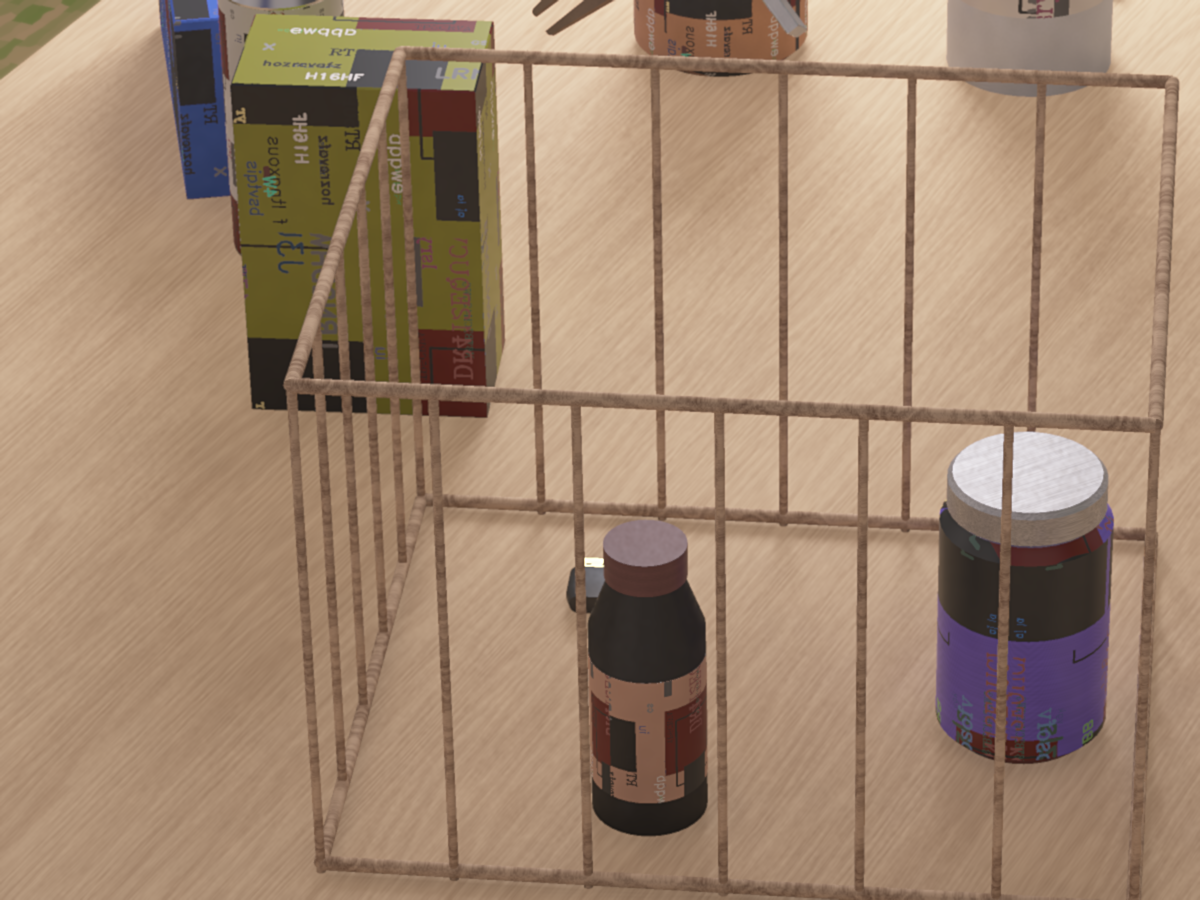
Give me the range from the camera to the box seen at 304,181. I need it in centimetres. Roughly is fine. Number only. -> 200
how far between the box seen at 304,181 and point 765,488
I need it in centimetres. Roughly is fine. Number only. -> 22
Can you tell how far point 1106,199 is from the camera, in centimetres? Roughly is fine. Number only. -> 220
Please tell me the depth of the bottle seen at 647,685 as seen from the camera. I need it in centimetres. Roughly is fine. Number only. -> 177
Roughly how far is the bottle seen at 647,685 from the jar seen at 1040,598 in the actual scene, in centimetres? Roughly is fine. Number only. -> 15
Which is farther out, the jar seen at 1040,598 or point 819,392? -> point 819,392
